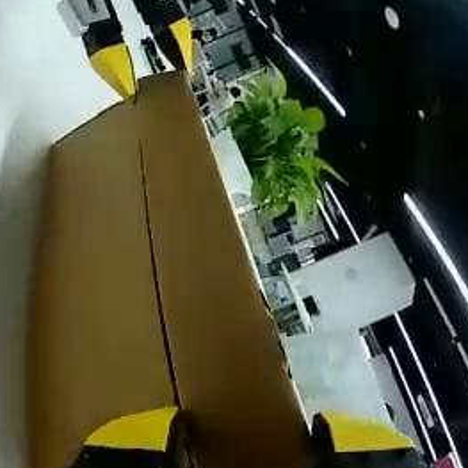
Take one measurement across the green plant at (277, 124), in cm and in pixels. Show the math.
Physical size ≈ 36.2 cm
Endpoints: (259, 75), (311, 216)
Size in pixels = √((311 - 259)² + (216 - 75)²) = 150 px
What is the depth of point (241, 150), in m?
0.82
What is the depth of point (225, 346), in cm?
13.2
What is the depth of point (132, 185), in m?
0.21
